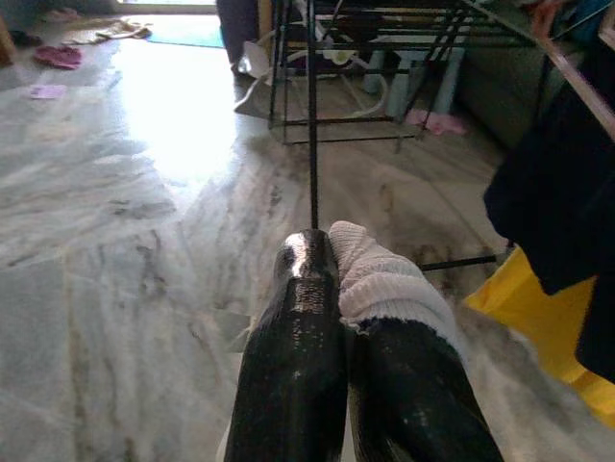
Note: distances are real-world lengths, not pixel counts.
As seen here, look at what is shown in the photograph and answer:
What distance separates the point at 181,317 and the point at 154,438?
0.850 feet

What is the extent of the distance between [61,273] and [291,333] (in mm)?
1086

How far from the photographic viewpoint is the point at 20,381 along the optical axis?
76.9 cm

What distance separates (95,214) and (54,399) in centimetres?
53.1

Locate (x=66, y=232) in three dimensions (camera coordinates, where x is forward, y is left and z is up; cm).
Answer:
(104.7, 66.1, -0.4)

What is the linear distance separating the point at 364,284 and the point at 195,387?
2.693ft

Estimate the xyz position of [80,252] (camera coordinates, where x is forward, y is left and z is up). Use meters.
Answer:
(1.003, 0.598, -0.056)

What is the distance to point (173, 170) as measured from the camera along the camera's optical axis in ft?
4.191

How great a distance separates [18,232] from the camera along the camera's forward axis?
3.385ft

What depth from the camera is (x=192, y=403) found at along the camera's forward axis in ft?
2.515

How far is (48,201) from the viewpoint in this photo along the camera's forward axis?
3.693ft

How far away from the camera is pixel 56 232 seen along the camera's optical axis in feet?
3.424

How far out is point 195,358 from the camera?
2.730 ft

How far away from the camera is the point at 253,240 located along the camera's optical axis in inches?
42.86

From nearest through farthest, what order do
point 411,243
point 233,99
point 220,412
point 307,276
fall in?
point 307,276, point 220,412, point 411,243, point 233,99

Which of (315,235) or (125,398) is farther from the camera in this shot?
(125,398)

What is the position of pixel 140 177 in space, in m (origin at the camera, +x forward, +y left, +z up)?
(1.240, 0.545, 0.170)

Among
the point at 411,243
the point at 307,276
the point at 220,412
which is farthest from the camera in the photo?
the point at 411,243

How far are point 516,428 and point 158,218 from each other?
1.016m

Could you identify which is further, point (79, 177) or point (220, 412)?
point (79, 177)

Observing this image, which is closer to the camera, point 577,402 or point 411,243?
point 577,402

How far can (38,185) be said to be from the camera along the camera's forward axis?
1.173 metres

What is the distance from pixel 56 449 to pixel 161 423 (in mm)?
178
